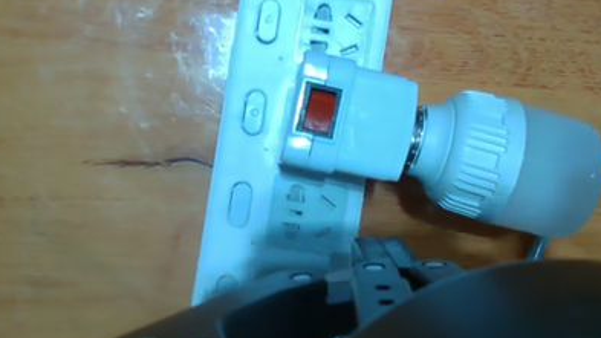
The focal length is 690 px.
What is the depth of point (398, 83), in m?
0.252
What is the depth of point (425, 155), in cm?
25.5
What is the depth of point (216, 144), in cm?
34.4
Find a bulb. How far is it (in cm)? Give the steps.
Pixel: (506, 158)
Edge pixels: (492, 222), (521, 105)
Size in the image = √((521 - 492)² + (222 - 105)²) = 121 px
True size ≈ 4.5 cm
Distance from the camera = focal length · true size / size in the image = 690 · 4.5 / 121 = 25.7 cm
